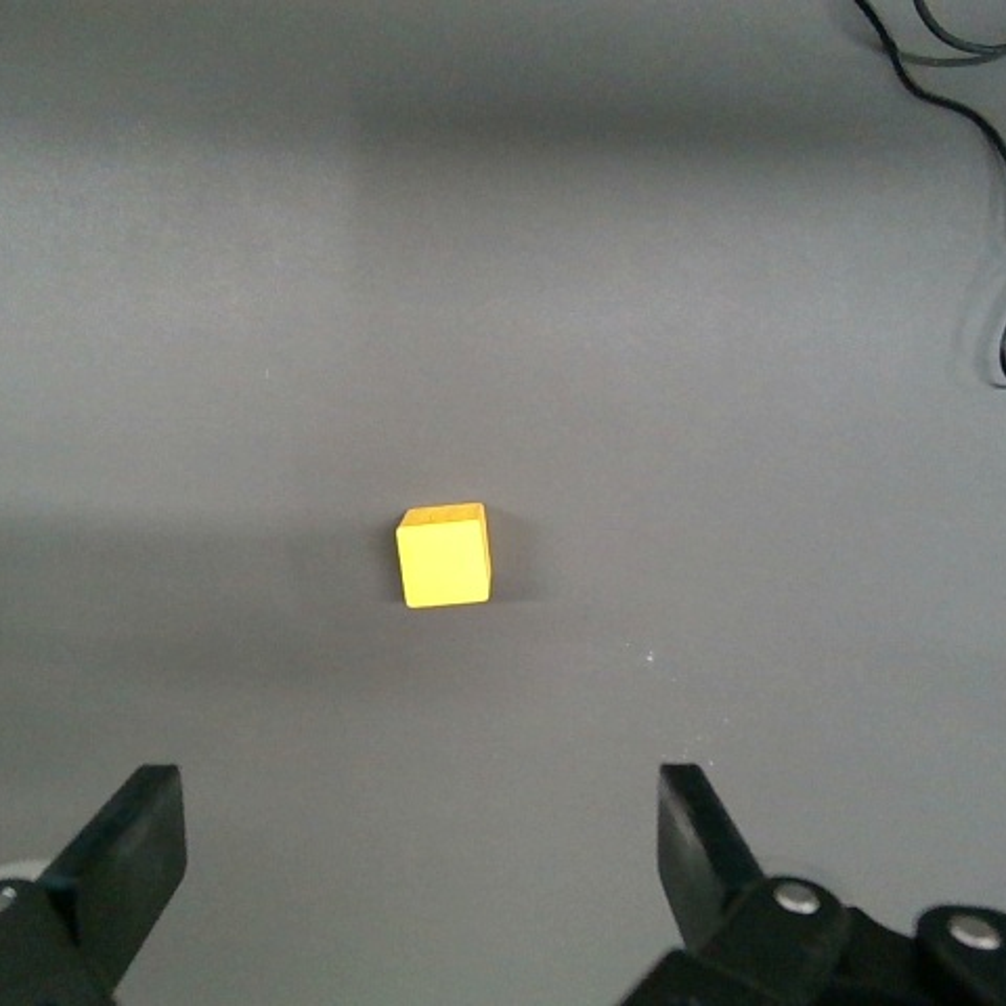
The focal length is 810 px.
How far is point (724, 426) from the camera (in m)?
0.51
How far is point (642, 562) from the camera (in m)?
0.53
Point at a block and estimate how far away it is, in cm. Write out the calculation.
Pixel: (441, 539)
Edges: (439, 505), (449, 603)
Apparent size = √((449 - 439)² + (603 - 505)²) = 99 px
Actual size ≈ 6.3 cm
Depth = focal length · actual size / apparent size = 810 · 6.3 / 99 = 51.5 cm
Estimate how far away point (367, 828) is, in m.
0.58
